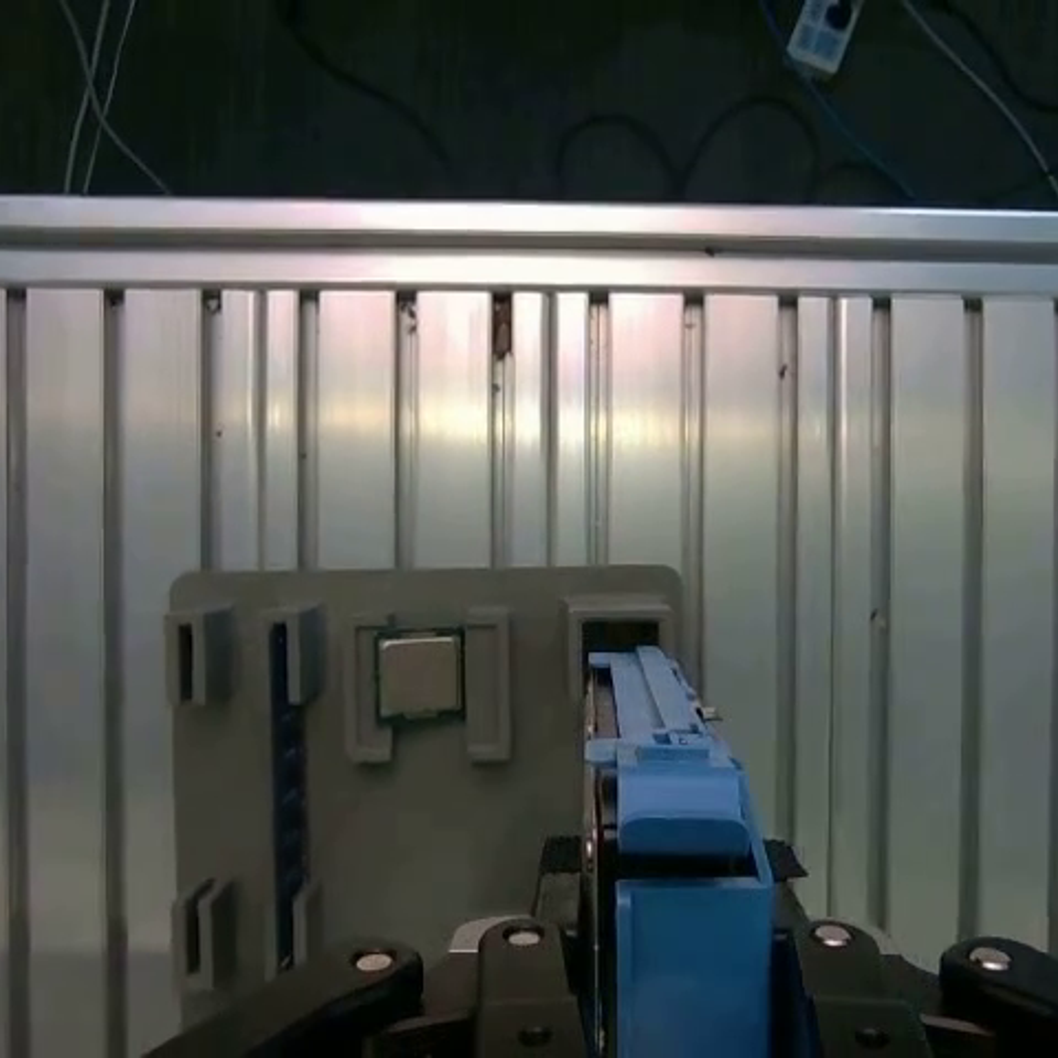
Assuming they are the same real size, which would fill more of this camera's frame, the small square chip at (422, 673) or the disk? the disk
If the aim is to nudge the small square chip at (422, 673) so it ends up nearer the disk, should the gripper contact the small square chip at (422, 673) on its left or right side from the camera's perspective? left
Splitting the image with a vertical line between the small square chip at (422, 673) and the disk, is the disk in the right or left part? right
